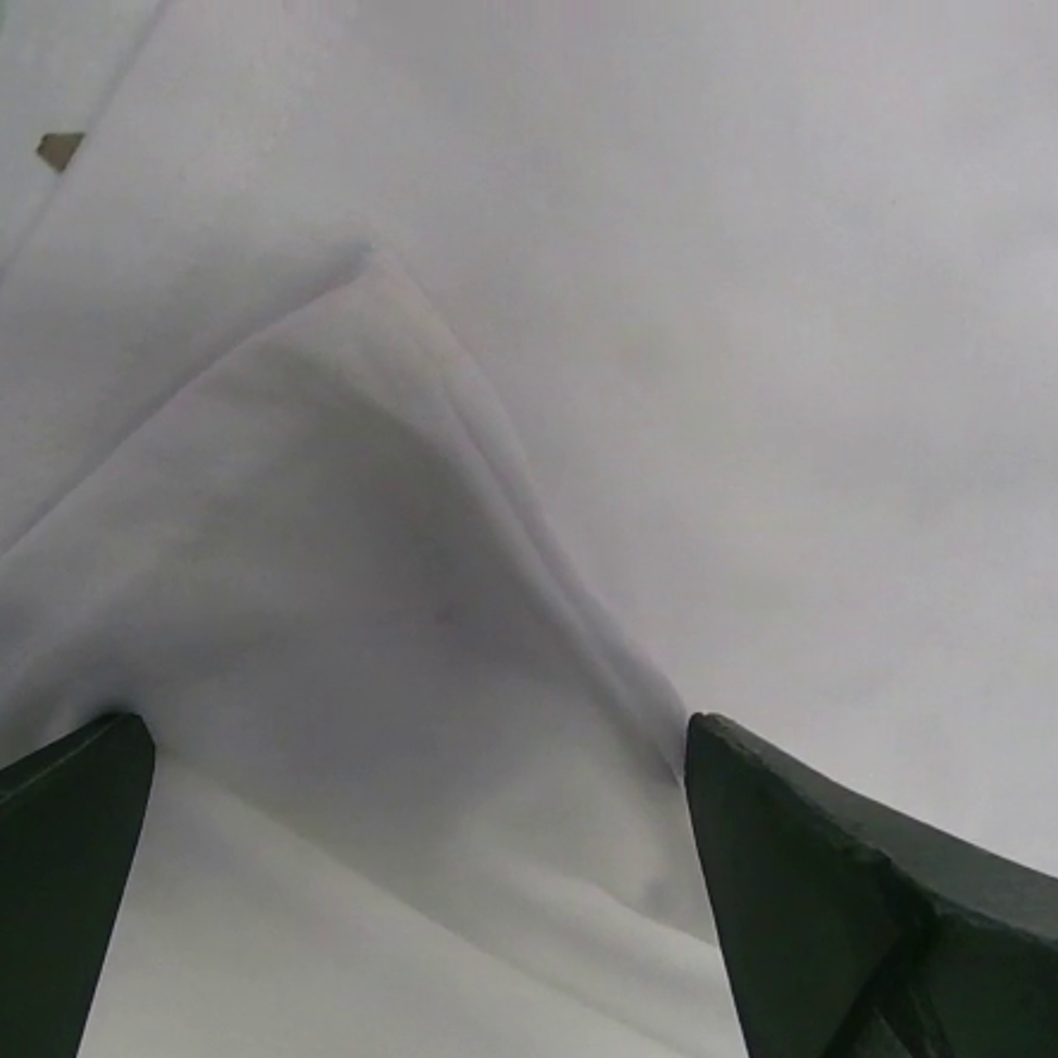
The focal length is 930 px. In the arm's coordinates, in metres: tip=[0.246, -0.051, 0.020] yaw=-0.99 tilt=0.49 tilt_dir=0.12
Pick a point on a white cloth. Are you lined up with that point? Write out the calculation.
White cloth: pixel (820, 291)
Going straight down, the gripper lands at: (398, 694)
Offset right in the image: about 0.071 m
Offset up in the image: about 0.065 m
Image right, in the arm's axes = (cos(yaw), sin(yaw)) = (cos(-0.99), sin(-0.99)) = (0.549, -0.836)
Image up, in the arm's axes = (-sin(yaw), cos(yaw)) = (0.836, 0.549)
Move = offset right * image right + offset up * image up = 0.071 * (0.549, -0.836) + 0.065 * (0.836, 0.549) = (0.093, -0.024) m
New position = tip + move = (0.246, -0.051) + (0.093, -0.024) = (0.339, -0.075) m
Length of the move = sqrt(0.093^2 + (-0.024)^2) = 0.096 m
Lined up (within 0.02 m)? 0.096 >= 0.02, so no
